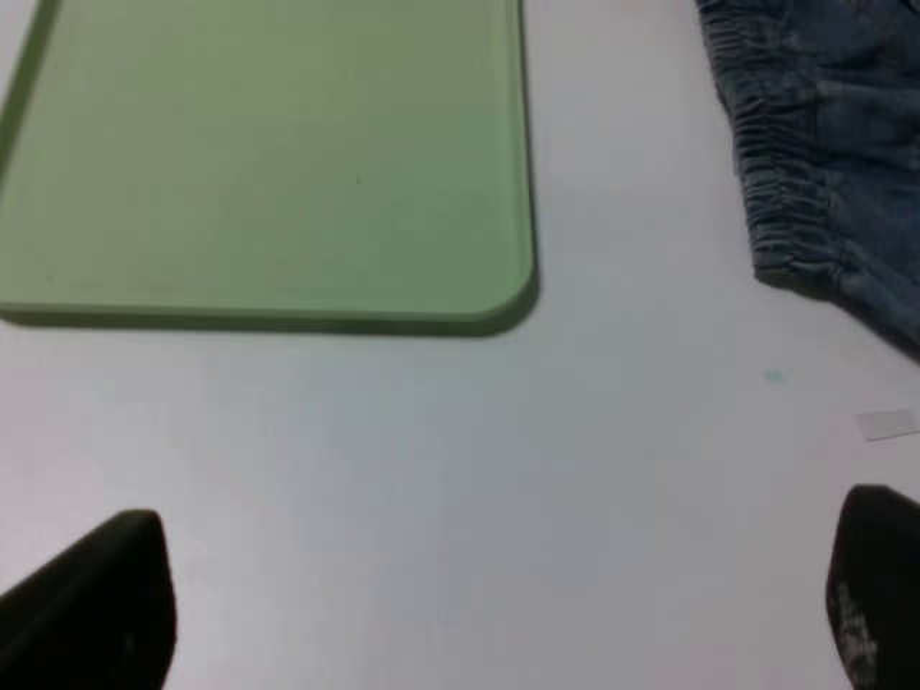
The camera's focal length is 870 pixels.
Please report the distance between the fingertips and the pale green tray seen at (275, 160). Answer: Approx. 11.5 inches.
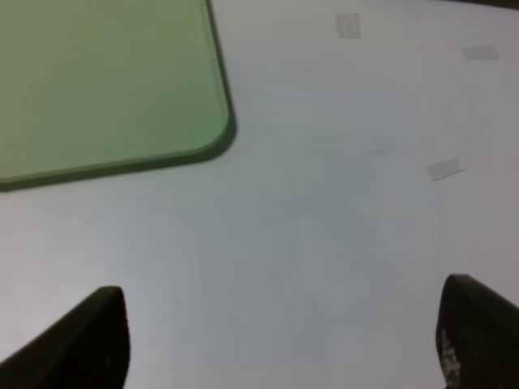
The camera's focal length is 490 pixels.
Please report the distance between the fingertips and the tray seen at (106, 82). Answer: Approx. 10.7 inches.
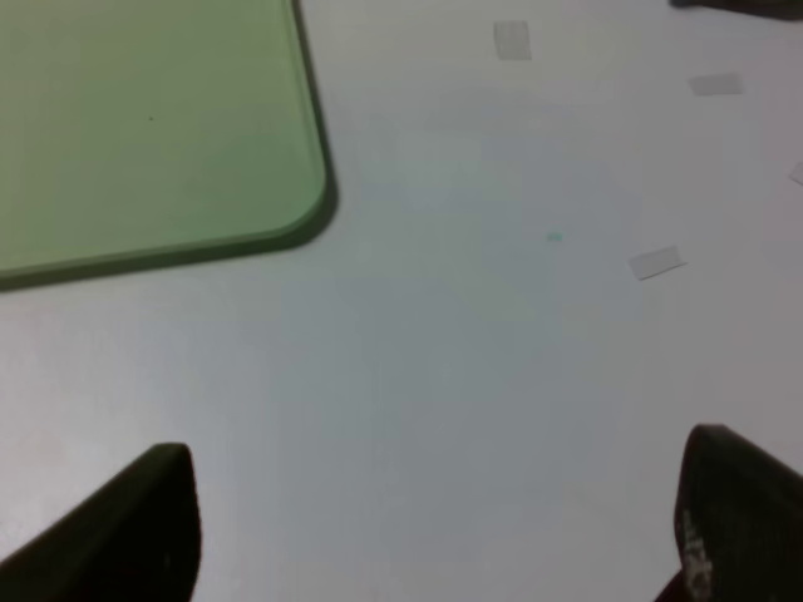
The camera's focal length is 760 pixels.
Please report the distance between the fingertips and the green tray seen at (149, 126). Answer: Approx. 10.6 inches.
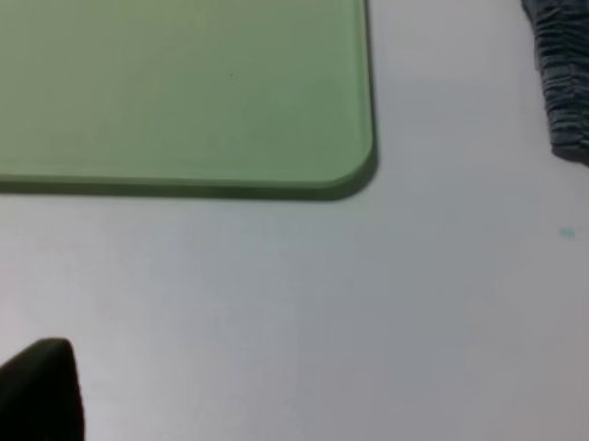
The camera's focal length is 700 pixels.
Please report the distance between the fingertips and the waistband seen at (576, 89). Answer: Approx. 11.9 inches.
